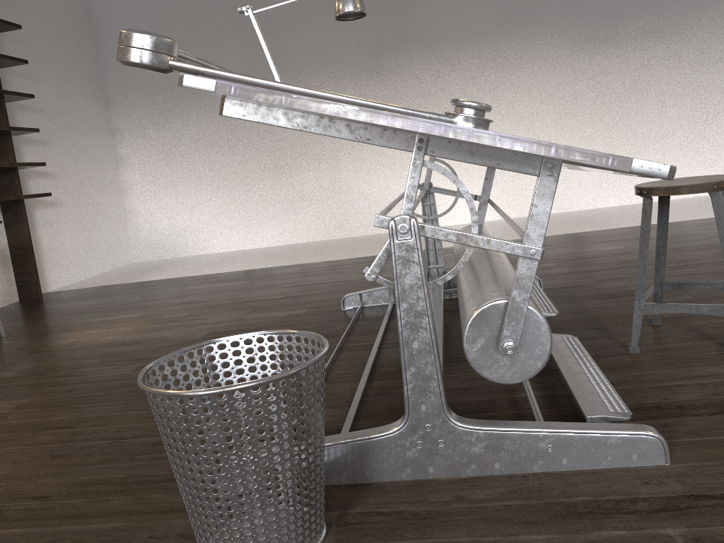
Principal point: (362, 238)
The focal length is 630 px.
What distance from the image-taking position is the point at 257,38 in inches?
249

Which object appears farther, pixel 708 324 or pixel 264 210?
pixel 264 210

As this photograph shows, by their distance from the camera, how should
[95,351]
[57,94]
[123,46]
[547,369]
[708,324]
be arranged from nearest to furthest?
1. [123,46]
2. [547,369]
3. [708,324]
4. [95,351]
5. [57,94]

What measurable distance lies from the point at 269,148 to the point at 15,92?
93.5 inches

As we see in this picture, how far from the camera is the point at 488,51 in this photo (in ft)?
19.9

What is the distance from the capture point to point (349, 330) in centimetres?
272

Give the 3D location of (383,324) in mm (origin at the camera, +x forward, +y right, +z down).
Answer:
(2677, 92, 365)

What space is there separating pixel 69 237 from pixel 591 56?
515cm

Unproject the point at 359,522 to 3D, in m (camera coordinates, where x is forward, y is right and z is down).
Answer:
(1.24, 0.00, 0.56)

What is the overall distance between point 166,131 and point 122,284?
82.2 inches

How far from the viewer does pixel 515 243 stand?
132 centimetres

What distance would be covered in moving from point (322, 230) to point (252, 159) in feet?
3.41

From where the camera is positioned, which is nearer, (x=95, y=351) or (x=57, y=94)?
(x=95, y=351)

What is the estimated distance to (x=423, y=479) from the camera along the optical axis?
1.37 meters

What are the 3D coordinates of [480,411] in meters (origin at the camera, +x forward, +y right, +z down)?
(1.69, 0.32, 0.47)

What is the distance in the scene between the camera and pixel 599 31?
5902 mm

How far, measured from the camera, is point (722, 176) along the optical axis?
1949 millimetres

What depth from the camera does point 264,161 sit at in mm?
6487

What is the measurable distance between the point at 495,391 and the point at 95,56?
614 centimetres

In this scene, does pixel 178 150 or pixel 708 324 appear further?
pixel 178 150

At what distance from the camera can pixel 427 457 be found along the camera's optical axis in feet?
4.48

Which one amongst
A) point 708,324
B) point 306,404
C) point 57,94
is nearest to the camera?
point 306,404

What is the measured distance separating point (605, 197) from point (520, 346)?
5.15 metres
